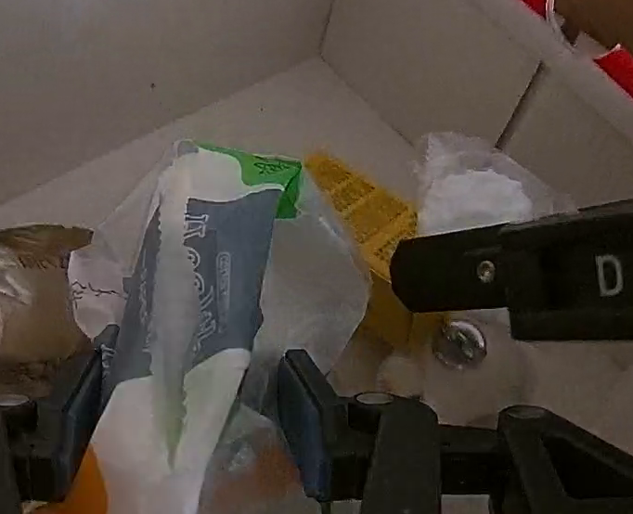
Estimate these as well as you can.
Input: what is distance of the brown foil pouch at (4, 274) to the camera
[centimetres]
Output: 18.9 cm
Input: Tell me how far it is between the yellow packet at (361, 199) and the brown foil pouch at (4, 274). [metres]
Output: 0.121 m
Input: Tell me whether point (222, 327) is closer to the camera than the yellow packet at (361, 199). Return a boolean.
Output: true
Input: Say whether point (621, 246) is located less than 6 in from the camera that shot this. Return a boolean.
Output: true
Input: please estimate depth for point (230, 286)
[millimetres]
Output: 128 mm
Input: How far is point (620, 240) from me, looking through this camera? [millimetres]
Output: 96 mm
